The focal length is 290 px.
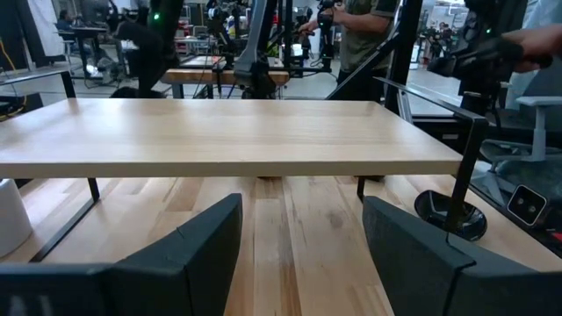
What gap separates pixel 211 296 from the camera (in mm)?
71

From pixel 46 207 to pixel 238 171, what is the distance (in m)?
0.339

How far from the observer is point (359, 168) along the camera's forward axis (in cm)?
23.5

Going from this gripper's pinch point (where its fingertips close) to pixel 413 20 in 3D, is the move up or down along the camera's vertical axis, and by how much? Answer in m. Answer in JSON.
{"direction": "up", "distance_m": 0.353}

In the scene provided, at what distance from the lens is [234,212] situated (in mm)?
90

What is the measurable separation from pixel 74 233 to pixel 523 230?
1.918 ft

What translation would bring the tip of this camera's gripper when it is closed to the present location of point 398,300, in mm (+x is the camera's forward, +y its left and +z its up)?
(-27, -23, -22)

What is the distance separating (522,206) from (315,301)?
32.1cm

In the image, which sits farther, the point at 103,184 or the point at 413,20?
the point at 413,20

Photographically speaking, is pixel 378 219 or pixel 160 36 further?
pixel 160 36

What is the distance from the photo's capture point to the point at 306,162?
23.1 centimetres

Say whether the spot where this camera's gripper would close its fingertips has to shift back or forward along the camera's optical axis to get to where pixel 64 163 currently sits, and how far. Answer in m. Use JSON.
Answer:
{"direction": "forward", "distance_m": 0.102}

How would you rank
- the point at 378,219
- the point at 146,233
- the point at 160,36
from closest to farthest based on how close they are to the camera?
the point at 378,219
the point at 146,233
the point at 160,36

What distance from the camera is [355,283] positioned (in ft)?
0.994

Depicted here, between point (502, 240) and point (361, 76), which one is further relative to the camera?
point (361, 76)

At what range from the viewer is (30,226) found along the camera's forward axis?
354mm

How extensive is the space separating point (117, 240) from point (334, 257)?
259 millimetres

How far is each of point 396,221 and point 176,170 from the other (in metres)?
0.180

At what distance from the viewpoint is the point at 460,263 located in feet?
0.197

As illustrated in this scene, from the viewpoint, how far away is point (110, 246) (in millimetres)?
328

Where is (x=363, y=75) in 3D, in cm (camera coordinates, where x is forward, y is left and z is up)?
(91.7, -26.0, 27.7)

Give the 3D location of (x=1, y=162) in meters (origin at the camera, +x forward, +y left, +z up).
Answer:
(0.211, 0.211, -0.002)

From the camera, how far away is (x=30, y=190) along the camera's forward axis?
1.432 feet

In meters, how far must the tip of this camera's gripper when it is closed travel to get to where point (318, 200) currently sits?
0.339

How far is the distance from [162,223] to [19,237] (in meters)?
0.163

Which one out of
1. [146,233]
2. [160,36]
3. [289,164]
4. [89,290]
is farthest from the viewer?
[160,36]

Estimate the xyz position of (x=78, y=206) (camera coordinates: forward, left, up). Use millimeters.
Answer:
(404, 294, -66)
